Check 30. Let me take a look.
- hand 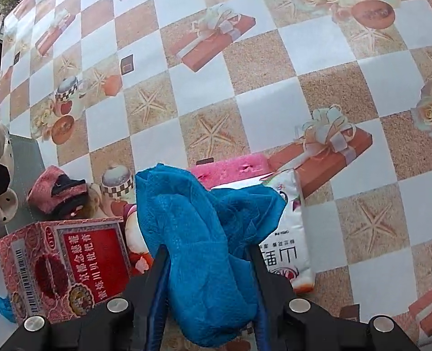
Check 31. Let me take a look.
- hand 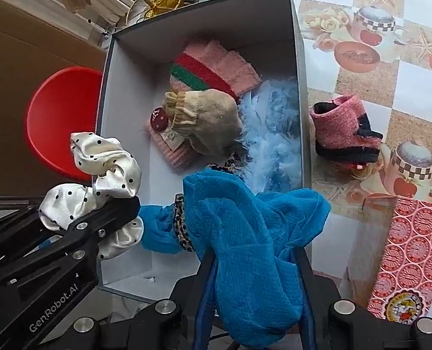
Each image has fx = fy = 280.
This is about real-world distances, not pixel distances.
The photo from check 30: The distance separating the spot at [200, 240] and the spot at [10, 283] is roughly nineteen centimetres.
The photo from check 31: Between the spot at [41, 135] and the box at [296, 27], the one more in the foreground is the box at [296, 27].
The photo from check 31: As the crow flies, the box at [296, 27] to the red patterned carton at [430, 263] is twenty centimetres.
